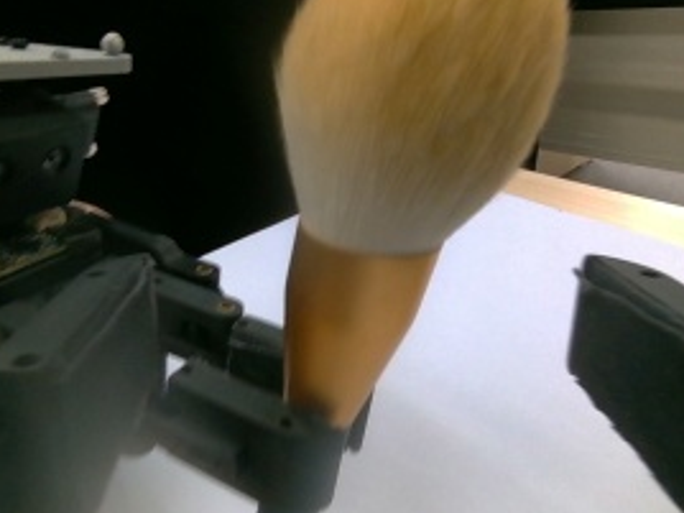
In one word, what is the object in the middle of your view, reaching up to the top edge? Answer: Brush
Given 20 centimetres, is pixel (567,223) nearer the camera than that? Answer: no
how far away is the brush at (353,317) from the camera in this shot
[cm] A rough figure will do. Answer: ~10 centimetres
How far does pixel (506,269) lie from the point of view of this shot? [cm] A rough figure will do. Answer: ~41 centimetres
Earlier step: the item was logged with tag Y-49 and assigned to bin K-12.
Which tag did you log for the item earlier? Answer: Y-49
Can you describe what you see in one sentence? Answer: A fluffy brush with pale bristles and a tan handle stands upright among dark gripper parts, above a white surface with a light wooden edge behind it.
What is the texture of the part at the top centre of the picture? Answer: Soft, fine bristles
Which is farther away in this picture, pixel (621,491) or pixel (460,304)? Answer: pixel (460,304)
